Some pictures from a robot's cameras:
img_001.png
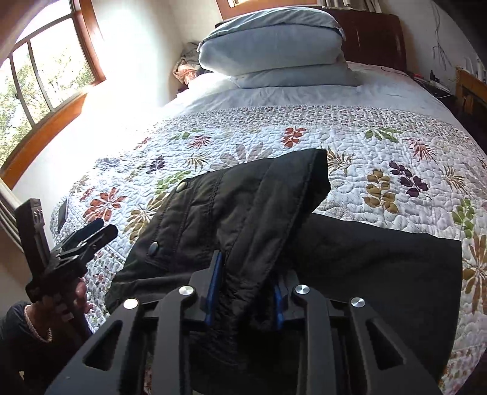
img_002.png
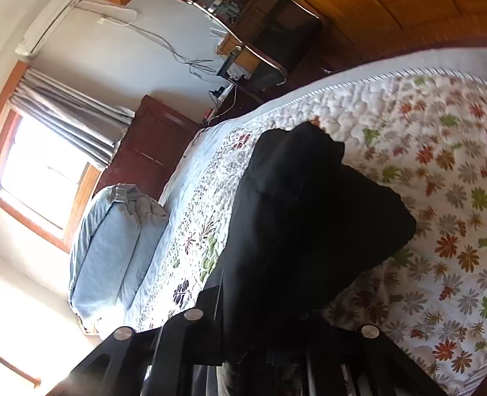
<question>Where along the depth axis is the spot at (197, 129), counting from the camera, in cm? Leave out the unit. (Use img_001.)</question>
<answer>63.5</answer>
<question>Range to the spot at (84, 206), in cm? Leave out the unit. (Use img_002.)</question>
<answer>187.2</answer>
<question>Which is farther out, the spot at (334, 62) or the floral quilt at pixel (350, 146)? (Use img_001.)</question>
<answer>spot at (334, 62)</answer>
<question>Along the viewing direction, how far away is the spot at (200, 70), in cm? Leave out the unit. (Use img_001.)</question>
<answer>152.0</answer>
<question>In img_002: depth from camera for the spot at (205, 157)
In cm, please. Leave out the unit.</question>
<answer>94.3</answer>
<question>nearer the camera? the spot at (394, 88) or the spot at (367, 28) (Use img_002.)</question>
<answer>spot at (394, 88)</answer>
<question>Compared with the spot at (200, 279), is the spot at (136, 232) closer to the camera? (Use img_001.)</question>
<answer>No</answer>
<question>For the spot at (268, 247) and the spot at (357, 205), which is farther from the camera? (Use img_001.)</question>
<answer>spot at (357, 205)</answer>
